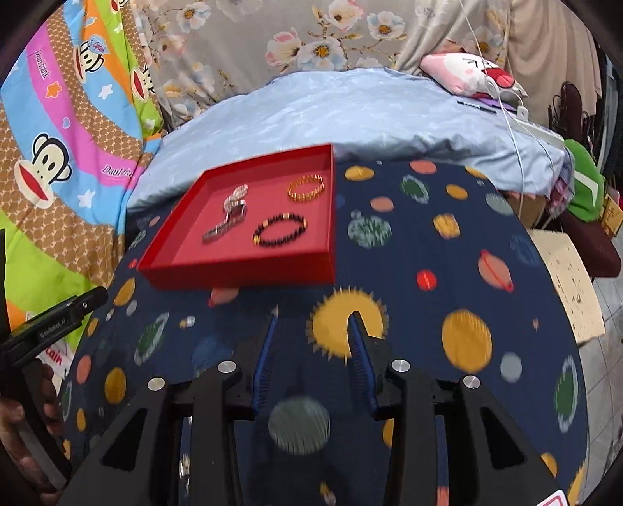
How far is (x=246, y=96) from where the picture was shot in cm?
88.5

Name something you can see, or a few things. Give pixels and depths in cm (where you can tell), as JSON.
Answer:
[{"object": "cardboard box", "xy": [569, 280]}, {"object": "light blue quilt", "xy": [370, 113], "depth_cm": 48.5}, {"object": "silver watch band", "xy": [224, 226]}, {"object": "pink plush toy", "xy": [471, 74]}, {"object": "red tray", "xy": [241, 271], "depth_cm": 22.5}, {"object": "black bead bracelet", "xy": [279, 231]}]

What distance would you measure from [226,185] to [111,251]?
0.296 metres

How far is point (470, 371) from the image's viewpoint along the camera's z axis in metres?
0.150

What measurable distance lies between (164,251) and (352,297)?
0.262 m

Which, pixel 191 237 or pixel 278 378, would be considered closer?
pixel 278 378

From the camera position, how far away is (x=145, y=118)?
2.279 ft

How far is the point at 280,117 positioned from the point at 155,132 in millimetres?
666

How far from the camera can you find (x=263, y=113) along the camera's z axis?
64.7 centimetres

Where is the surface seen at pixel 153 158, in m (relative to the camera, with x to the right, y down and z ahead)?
(-0.548, -0.357, 0.639)

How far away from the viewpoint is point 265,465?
0.439 ft

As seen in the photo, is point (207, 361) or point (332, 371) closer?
point (332, 371)

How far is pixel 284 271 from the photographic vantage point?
0.729ft

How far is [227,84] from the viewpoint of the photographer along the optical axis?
880 mm

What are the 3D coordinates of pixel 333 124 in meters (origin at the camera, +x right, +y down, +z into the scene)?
(0.044, -0.297, 0.459)

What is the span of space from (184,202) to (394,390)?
387 mm

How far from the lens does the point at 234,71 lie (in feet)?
2.710

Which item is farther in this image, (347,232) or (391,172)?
(391,172)
